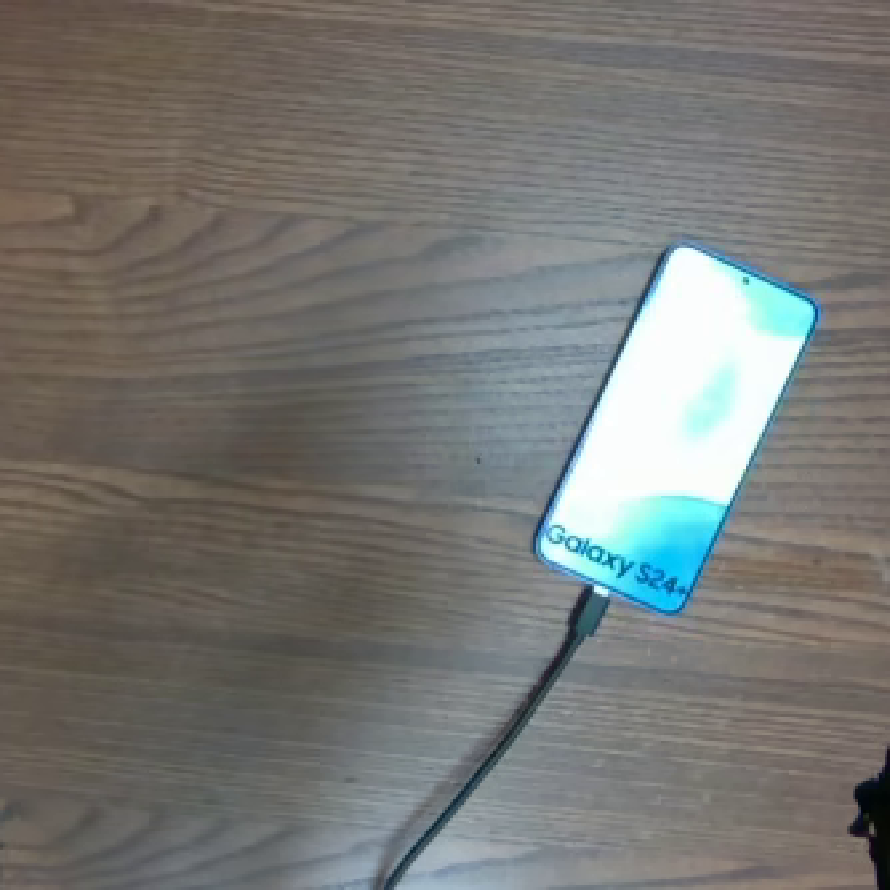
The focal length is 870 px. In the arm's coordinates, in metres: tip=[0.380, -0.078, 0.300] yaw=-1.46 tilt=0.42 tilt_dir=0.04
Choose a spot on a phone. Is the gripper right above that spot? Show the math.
Phone: pixel (715, 345)
Spot straight below the gripper: (385, 532)
Offset right in the image ≈ 0.148 m
Offset up in the image ≈ 0.086 m
Image right, in the arm's axes = (cos(yaw), sin(yaw)) = (cos(-1.46), sin(-1.46)) = (0.111, -0.994)
Image up, in the arm's axes = (-sin(yaw), cos(yaw)) = (0.994, 0.111)
Move = offset right · image right + offset up · image up = 0.148 · (0.111, -0.994) + 0.086 · (0.994, 0.111) = (0.102, -0.138) m
Target = tip + move = (0.380, -0.078) + (0.102, -0.138) = (0.482, -0.216) m
Length of the move = √(0.102² + (-0.138)²) = 0.172 m
Lined up (within 0.02 m)? 0.172 ≥ 0.02, so no
